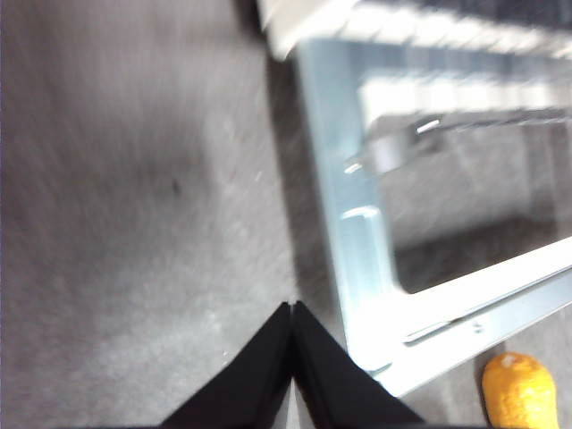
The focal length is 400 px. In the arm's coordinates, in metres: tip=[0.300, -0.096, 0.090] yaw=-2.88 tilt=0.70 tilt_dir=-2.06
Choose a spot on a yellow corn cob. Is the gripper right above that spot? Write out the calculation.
Yellow corn cob: pixel (518, 390)
Spot straight below the gripper: (216, 298)
Gap right in the image ≈ 0.194 m
Gap up in the image ≈ -0.062 m
Image right, in the arm's axes = (cos(yaw), sin(yaw)) = (cos(-2.88), sin(-2.88)) = (-0.966, -0.259)
Image up, in the arm's axes = (-sin(yaw), cos(yaw)) = (0.259, -0.966)
Move = gap right × image right + gap up × image up = 0.194 × (-0.966, -0.259) + (-0.062) × (0.259, -0.966) = (-0.203, 0.010) m
New position = tip + move = (0.300, -0.096) + (-0.203, 0.010) = (0.097, -0.086) m
Length of the move = √((-0.203)² + 0.010²) = 0.203 m
Lined up (within 0.02 m)? 0.203 ≥ 0.02, so no
